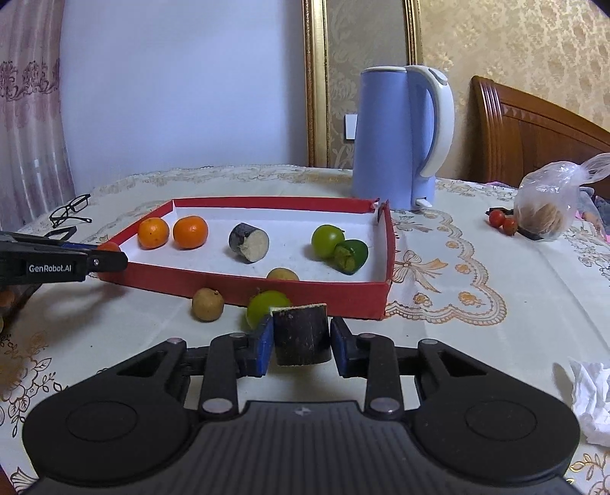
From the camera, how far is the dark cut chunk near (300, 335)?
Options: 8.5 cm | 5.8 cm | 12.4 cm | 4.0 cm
12.4 cm
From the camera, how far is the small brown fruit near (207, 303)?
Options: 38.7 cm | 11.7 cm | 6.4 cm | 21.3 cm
21.3 cm
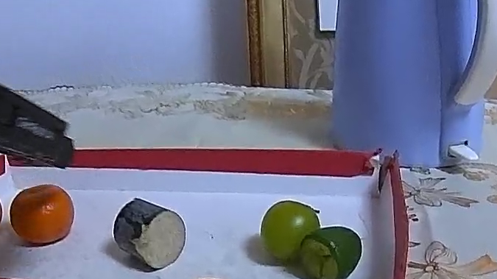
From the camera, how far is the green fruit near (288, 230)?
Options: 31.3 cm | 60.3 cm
31.3 cm
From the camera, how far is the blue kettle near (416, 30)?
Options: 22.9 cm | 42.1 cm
42.1 cm
